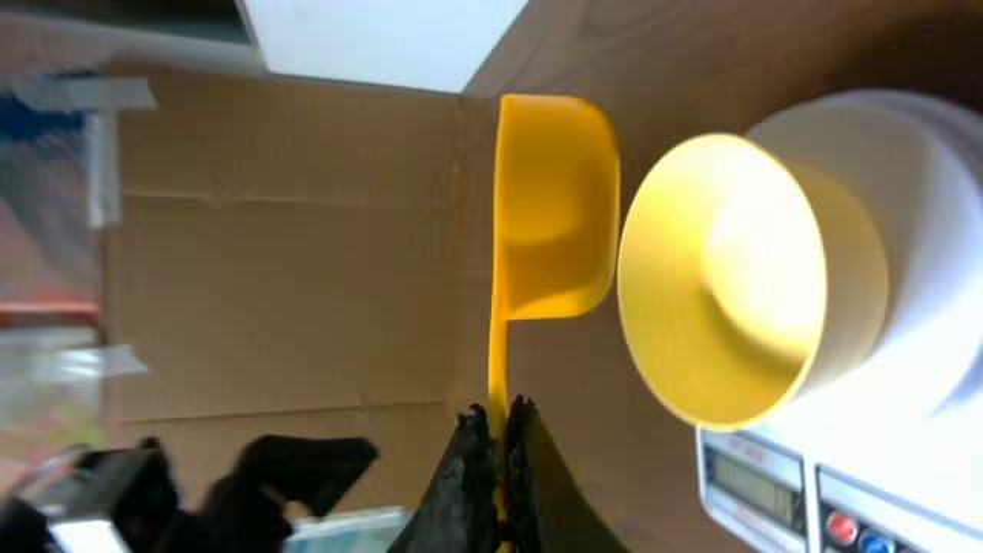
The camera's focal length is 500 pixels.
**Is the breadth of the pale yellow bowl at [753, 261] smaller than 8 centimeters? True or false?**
false

